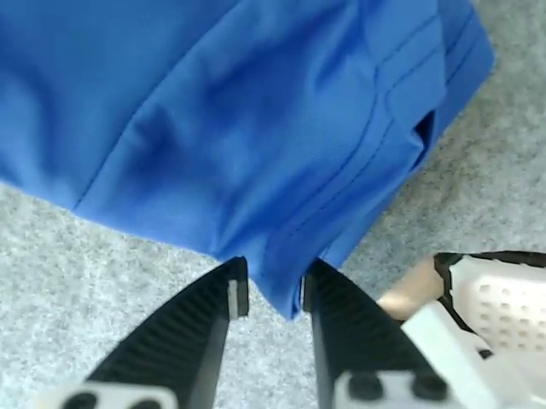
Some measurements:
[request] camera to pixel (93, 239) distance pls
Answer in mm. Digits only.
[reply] 141
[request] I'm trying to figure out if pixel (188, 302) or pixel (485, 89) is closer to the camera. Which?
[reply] pixel (188, 302)
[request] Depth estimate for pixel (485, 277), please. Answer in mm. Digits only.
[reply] 160
